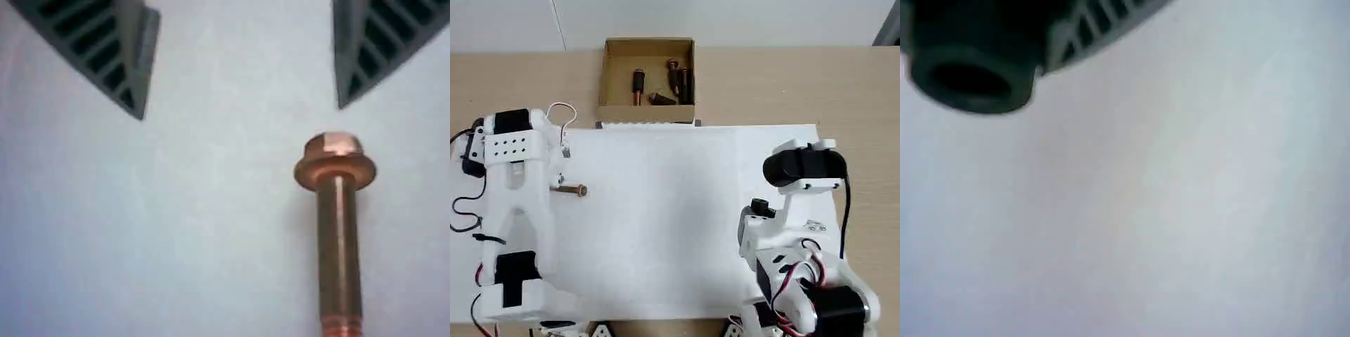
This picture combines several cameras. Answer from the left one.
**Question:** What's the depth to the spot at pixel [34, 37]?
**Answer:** 16.1 centimeters

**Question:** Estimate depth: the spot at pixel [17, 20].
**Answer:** 15.6 centimeters

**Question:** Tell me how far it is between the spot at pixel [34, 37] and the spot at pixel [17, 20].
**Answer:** 1.0 centimeters

